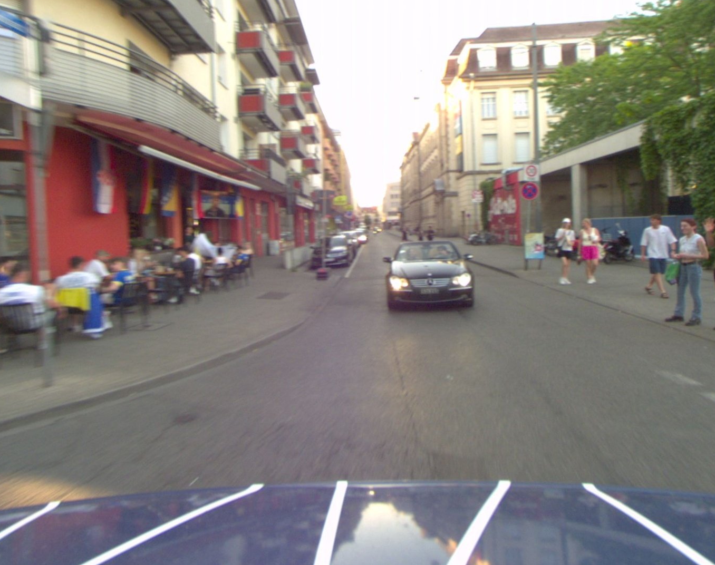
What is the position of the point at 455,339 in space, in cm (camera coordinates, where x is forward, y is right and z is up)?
(760, 150, -85)

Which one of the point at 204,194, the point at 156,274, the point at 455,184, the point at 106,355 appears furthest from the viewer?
the point at 455,184

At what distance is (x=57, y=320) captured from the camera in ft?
20.4

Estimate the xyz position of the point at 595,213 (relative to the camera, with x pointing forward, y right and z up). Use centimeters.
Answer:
(2294, 1118, 330)

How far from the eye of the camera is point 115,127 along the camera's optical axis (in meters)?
9.27

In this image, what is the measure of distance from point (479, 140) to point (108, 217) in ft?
154

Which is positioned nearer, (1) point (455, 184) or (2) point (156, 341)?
(2) point (156, 341)

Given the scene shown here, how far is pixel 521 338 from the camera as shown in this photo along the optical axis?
24.7ft

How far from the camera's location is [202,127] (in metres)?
12.0

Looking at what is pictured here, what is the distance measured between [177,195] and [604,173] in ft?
63.2

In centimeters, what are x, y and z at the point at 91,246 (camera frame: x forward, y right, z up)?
(1000, -569, 77)

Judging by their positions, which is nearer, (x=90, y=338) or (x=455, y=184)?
(x=90, y=338)

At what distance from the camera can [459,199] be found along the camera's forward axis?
57.0 meters

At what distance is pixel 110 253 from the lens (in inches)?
418

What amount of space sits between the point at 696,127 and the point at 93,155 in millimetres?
16281

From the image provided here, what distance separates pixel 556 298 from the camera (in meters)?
11.8

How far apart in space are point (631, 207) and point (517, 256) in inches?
212

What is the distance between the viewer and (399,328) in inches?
338

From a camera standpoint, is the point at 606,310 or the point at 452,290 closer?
the point at 452,290

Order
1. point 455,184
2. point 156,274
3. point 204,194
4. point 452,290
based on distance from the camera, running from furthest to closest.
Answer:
point 455,184, point 204,194, point 156,274, point 452,290

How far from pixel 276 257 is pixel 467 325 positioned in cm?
1778

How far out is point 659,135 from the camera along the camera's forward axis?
51.2ft

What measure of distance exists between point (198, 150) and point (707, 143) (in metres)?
14.0
